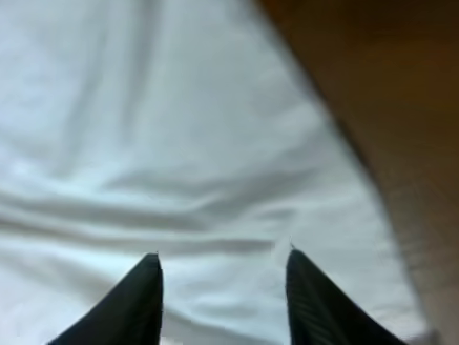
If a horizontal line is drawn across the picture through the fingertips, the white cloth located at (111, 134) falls above it.
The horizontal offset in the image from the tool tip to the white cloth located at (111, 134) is 68 millimetres to the left.
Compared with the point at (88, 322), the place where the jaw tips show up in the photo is higher.
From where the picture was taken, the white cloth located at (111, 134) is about 209 millimetres away.
